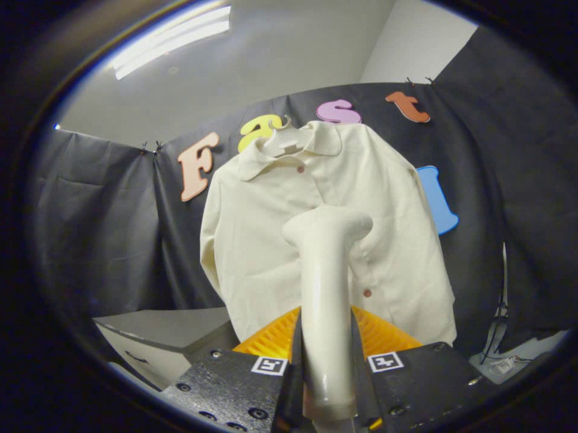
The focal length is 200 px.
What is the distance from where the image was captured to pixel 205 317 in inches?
15.66

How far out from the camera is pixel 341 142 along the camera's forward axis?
1.236 feet

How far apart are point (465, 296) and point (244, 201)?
2.626 feet

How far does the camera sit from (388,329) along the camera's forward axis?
0.284 ft

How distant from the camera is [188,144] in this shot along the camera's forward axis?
2.963 feet

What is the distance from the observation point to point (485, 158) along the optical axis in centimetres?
50.8

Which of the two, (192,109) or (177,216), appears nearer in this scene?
(177,216)

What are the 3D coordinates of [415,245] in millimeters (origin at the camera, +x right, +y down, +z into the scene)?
(207, 54, 273)

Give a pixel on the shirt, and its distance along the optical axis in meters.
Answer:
[263,234], 0.344 meters

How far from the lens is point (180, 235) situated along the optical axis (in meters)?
0.781

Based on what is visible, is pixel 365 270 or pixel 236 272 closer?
pixel 365 270

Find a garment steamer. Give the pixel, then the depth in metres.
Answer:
(323,282), 0.119 metres

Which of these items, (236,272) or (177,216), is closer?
(236,272)

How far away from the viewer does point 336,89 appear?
0.828 metres

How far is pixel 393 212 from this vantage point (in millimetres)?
305

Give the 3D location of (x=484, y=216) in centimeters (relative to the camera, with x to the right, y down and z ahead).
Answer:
(73.4, -1.0, 47.3)

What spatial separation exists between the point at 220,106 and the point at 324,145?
2.201 m

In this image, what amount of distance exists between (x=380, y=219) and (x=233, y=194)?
284mm

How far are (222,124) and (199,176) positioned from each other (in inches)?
13.97
